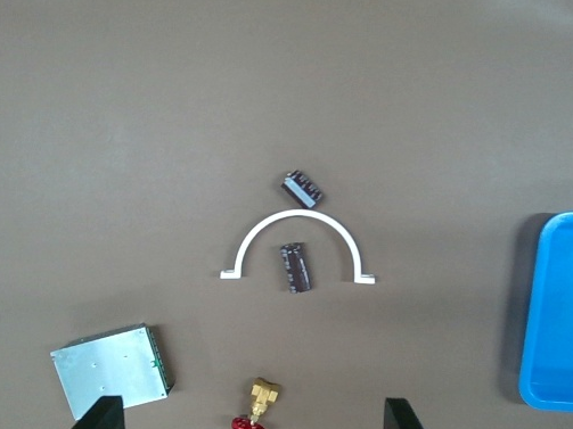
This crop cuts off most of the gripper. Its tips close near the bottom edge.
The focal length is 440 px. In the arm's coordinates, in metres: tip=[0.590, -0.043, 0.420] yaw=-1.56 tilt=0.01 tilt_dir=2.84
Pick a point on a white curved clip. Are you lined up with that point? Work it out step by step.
White curved clip: pixel (228, 273)
Going straight down, the gripper lands at: (274, 272)
Error right in the image ≈ -0.059 m
Error up in the image ≈ 0.003 m
Image right, in the arm's axes = (cos(yaw), sin(yaw)) = (cos(-1.56), sin(-1.56)) = (0.011, -1.000)
Image up, in the arm's axes = (-sin(yaw), cos(yaw)) = (1.000, 0.011)
Move = error right × image right + error up × image up = -0.059 × (0.011, -1.000) + 0.003 × (1.000, 0.011) = (0.002, 0.059) m
Target = tip + move = (0.590, -0.043) + (0.002, 0.059) = (0.592, 0.016) m
Distance to move = √(0.002² + 0.059²) = 0.059 m
Lined up (within 0.02 m)? 0.059 ≥ 0.02, so no
